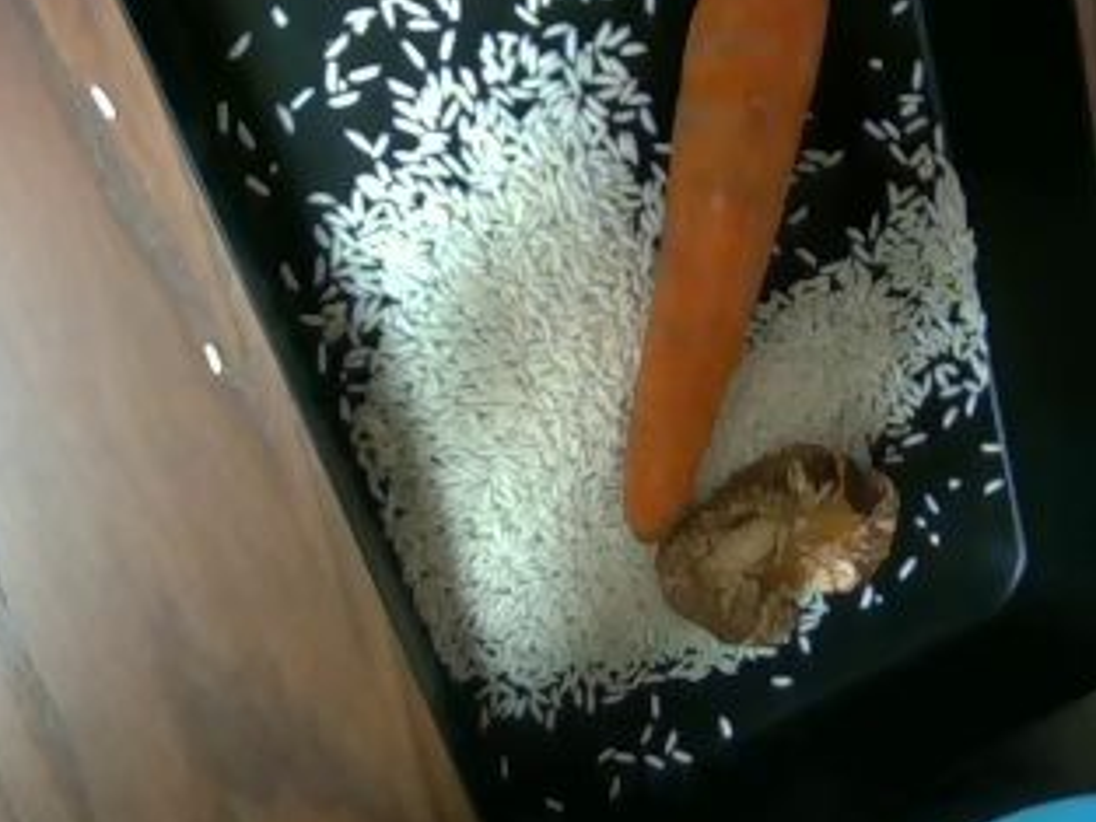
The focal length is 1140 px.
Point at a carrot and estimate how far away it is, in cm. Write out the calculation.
Position in the image: (765, 1)
Edge pixels: (666, 232), (770, 249)
Apparent size = √((770 - 666)² + (249 - 232)²) = 105 px
Real size ≈ 2.3 cm
Distance from the camera = focal length · real size / apparent size = 1140 · 2.3 / 105 = 25.0 cm
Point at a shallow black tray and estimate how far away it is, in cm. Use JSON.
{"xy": [999, 631], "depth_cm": 32.9}
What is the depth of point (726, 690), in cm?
31.1
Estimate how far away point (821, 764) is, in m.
0.314
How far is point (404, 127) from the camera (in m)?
0.243
